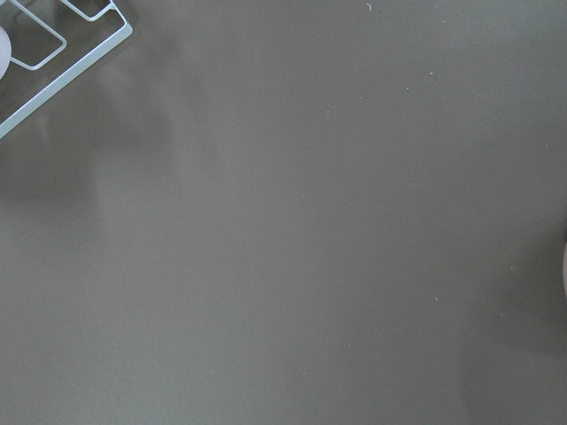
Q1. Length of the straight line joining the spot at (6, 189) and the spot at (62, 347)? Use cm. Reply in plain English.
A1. The estimated distance from the spot at (62, 347) to the spot at (6, 189) is 16.0 centimeters.

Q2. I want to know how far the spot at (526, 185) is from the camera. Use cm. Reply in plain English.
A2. The estimated depth of the spot at (526, 185) from the camera is 36.2 centimeters.

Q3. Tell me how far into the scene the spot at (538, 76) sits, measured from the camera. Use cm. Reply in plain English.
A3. The distance from the camera to the spot at (538, 76) is 36.6 centimeters.

